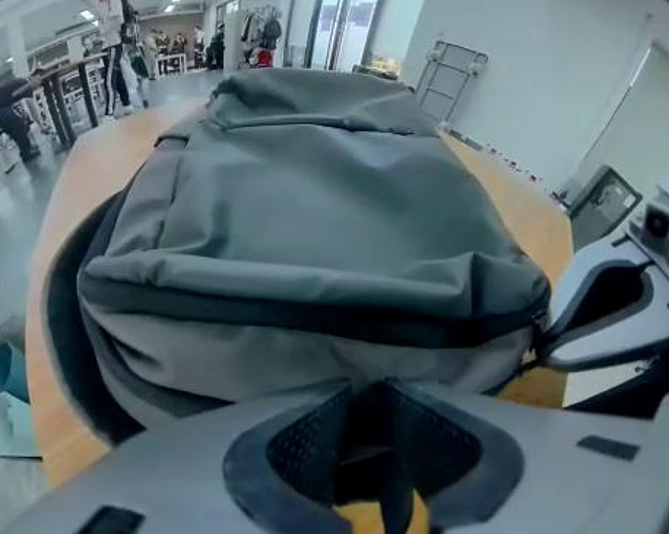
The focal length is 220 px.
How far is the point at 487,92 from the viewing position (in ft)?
5.632

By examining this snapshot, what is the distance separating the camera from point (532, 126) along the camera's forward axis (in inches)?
60.38

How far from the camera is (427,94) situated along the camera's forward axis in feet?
7.179

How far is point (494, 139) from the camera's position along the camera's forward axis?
1912 mm

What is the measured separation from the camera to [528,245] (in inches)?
12.17

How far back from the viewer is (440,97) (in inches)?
82.12
